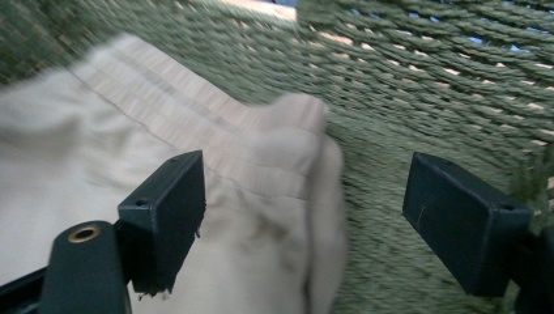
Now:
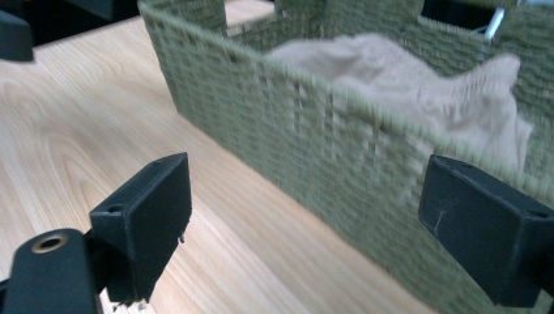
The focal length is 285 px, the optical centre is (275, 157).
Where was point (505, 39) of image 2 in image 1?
[315, 28]
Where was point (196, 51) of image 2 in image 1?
out of view
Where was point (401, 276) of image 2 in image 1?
out of view
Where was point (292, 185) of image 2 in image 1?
out of view
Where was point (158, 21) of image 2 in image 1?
out of view
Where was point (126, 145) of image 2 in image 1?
out of view
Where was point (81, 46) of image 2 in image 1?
out of view
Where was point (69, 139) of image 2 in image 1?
out of view
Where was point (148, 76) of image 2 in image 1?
out of view
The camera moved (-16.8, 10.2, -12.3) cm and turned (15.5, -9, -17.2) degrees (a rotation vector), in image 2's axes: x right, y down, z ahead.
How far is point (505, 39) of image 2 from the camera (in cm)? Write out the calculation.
Match in image 1: (315, 28)
Lens distortion: small
Corrected for the turn = (315, 28) rotated by (-15.5, 9, 17.2) degrees = (381, 131)
Shift in x = 381 - 505 = -124 px
Pixels from centre = 381 - 275 = 106 px
Depth = (focal length * move right - pixels from centre * move ahead) / shift = (285 * (-16.8) - 106 * (-12.3)) / (-124) = (-4788 - (-1303.8)) / (-124) = -3484.2 / (-124) = 28.1 cm
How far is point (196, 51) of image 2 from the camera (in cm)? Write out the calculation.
Match in image 1: out of view, so can't triangulate
Depth ~ 21.8 cm
